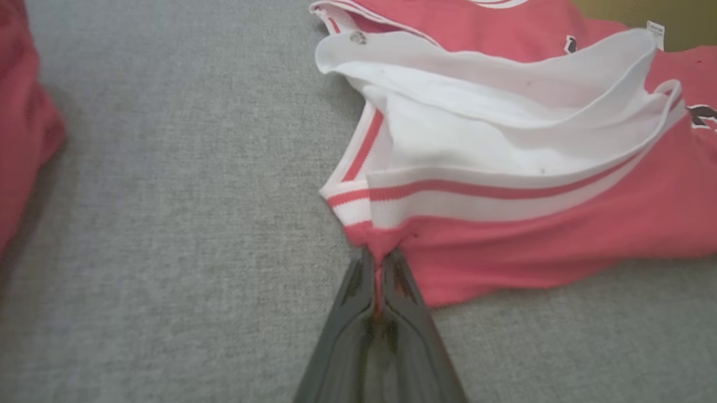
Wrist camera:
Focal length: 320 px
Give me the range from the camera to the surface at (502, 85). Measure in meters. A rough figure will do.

0.13 metres

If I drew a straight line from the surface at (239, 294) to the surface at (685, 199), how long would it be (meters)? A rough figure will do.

0.16 metres

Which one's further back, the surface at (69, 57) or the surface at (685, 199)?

the surface at (69, 57)

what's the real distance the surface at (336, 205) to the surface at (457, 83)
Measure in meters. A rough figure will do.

0.07 metres

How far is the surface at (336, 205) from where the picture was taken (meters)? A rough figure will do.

0.10 metres

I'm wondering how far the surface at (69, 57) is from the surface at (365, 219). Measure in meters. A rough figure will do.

0.15 metres

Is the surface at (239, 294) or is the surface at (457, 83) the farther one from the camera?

the surface at (457, 83)

